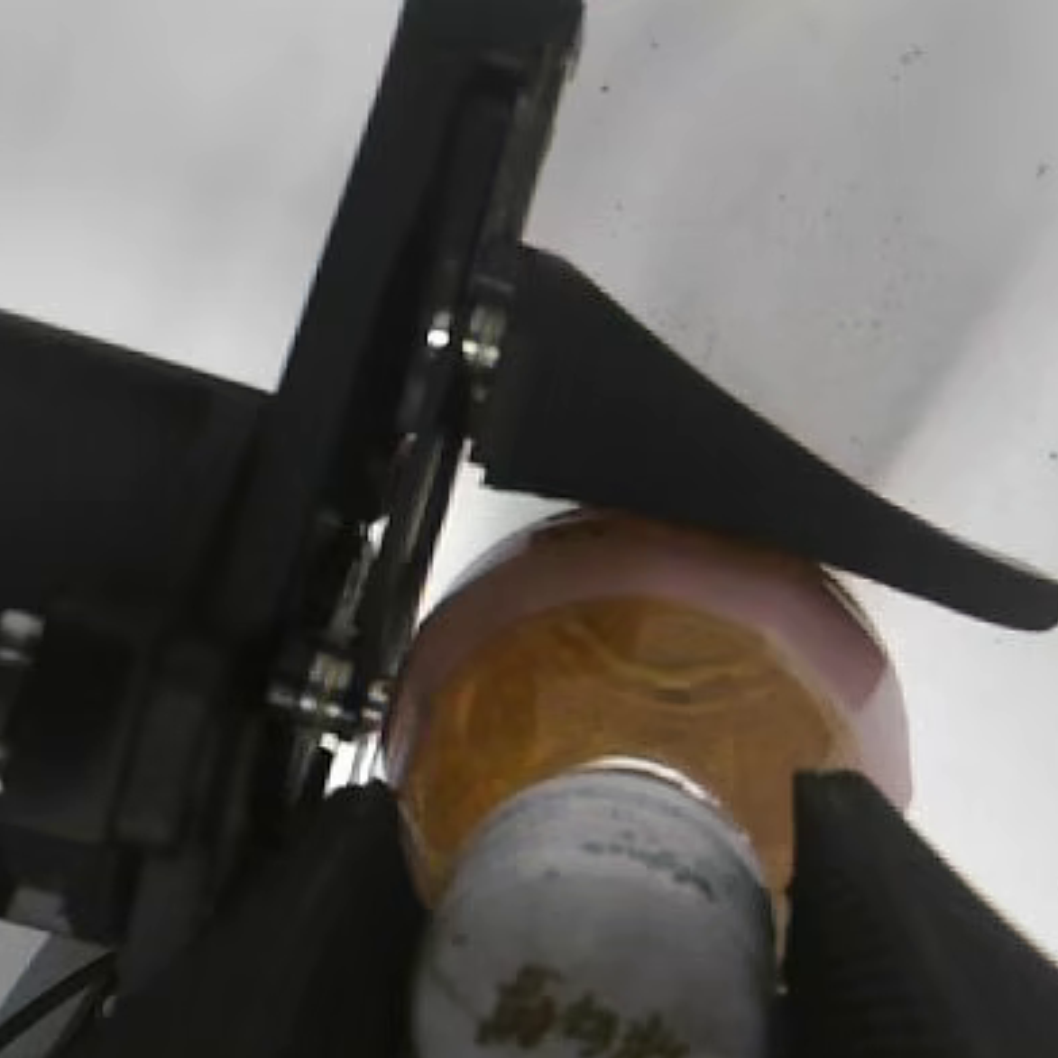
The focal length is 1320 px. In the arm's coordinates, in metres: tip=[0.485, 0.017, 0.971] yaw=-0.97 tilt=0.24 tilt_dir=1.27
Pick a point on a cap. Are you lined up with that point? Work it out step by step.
Cap: at (596, 1010)
Where the gripper would land: (597, 879)
Error right in the image ≈ 0.002 m
Error up in the image ≈ -0.003 m
Image right, in the arm's axes = (cos(yaw), sin(yaw)) = (cos(-0.97), sin(-0.97)) = (0.565, -0.825)
Image up, in the arm's axes = (-sin(yaw), cos(yaw)) = (0.825, 0.565)
Move = error right · image right + error up · image up = 0.002 · (0.565, -0.825) + (-0.003) · (0.825, 0.565) = (-0.001, -0.003) m
Target = tip + move = (0.485, 0.017) + (-0.001, -0.003) = (0.484, 0.014) m
Distance to move = √((-0.001)² + (-0.003)²) = 0.003 m
Lined up (within 0.02 m)? 0.003 < 0.02, so yes
